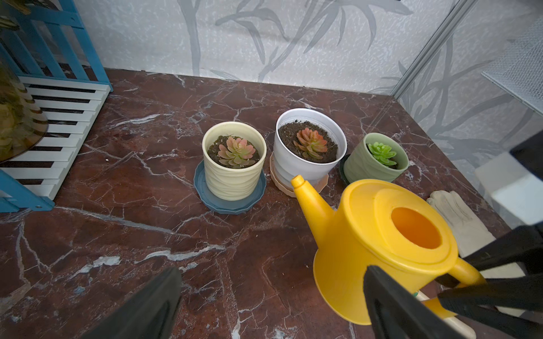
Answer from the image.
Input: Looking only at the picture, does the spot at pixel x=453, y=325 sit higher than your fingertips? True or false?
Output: False.
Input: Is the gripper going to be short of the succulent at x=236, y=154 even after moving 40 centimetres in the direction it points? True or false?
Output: False
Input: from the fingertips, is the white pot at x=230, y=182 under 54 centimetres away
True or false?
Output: True
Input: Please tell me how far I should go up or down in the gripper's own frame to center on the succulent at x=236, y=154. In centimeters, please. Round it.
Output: 4 centimetres down.
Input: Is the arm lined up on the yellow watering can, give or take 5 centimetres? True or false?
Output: False
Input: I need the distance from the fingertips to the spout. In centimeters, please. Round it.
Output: Roughly 13 centimetres.
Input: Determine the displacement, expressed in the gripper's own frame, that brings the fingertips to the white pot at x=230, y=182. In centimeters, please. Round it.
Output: 6 centimetres left; 7 centimetres down; 20 centimetres forward.
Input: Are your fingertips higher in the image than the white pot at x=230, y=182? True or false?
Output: False.
